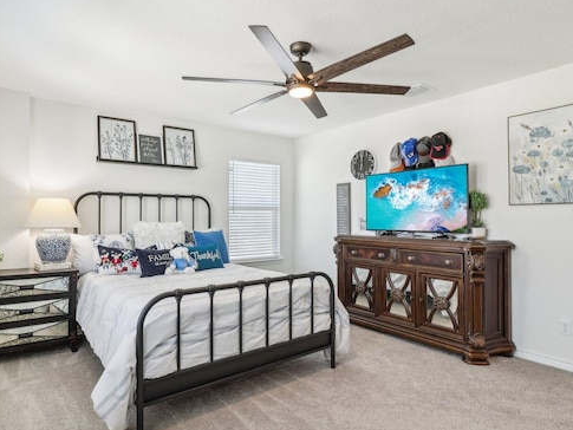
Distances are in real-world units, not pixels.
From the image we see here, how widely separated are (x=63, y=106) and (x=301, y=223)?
345 cm

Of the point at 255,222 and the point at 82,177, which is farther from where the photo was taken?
the point at 255,222

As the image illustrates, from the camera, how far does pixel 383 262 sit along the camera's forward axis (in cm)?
391

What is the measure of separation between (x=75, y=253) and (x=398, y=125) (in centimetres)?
375

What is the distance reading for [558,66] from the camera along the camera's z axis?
3185 millimetres

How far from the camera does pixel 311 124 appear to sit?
487 cm

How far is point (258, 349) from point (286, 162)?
3624mm

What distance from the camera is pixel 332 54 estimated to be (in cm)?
281

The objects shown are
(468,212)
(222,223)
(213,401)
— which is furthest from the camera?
(222,223)

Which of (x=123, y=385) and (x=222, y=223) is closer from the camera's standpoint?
(x=123, y=385)

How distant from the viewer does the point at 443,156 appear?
12.4ft

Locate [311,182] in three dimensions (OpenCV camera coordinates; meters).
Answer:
(0.35, -0.48, 5.47)

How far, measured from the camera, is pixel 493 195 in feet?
11.8

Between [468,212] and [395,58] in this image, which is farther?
[468,212]

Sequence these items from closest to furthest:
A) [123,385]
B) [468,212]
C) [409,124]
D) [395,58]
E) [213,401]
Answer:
[123,385] < [213,401] < [395,58] < [468,212] < [409,124]

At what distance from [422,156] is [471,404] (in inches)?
93.5

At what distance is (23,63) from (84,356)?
2.51 meters

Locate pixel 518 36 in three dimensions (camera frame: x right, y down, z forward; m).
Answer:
(1.56, -1.22, 2.63)

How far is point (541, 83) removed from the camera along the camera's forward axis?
329 centimetres

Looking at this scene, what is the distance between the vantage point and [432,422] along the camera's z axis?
2.24 meters

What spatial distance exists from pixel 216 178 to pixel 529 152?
3451 millimetres

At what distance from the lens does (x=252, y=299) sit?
253 cm

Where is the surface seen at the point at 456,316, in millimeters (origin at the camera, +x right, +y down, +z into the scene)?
(1492, 895, 3354)
